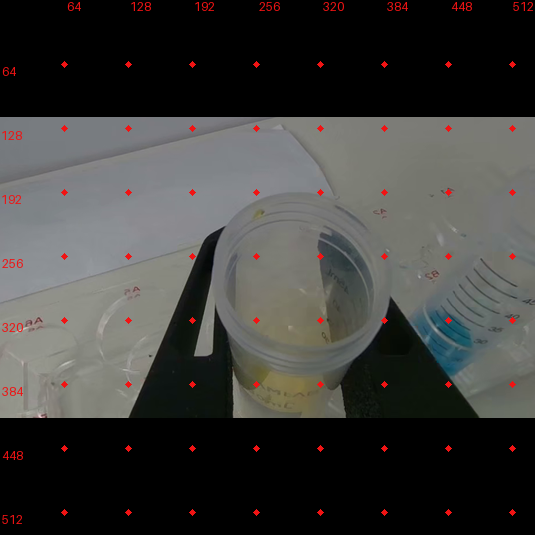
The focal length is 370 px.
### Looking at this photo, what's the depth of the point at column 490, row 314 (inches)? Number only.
4.8

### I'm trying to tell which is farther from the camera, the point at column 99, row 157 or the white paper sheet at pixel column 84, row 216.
point at column 99, row 157

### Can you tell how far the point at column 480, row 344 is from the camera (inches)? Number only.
5.4

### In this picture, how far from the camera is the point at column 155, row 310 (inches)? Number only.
8.5

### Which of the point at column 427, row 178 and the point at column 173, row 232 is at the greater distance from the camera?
point at column 427, row 178

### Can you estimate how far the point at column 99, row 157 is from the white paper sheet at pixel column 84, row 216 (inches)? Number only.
2.8

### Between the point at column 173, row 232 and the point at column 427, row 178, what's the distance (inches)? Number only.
7.7

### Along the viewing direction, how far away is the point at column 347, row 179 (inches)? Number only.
11.3

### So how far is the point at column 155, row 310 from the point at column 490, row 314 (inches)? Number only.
6.5

